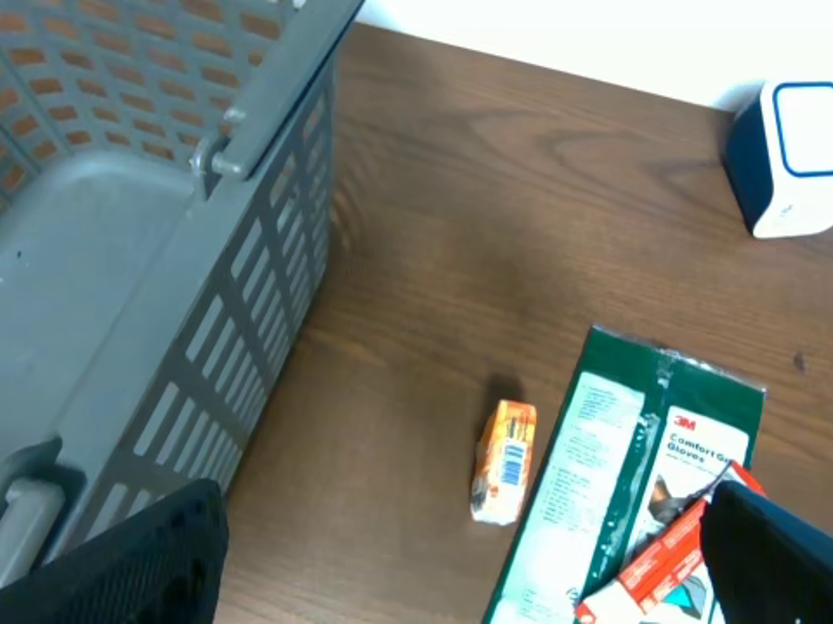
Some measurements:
1. The orange box at [504, 449] width in cm?
3.5 cm
2. What's the physical length of the orange box at [504, 449] in cm?
7.6 cm
3. distance from camera to the orange box at [504, 449] in cm?
36.3 cm
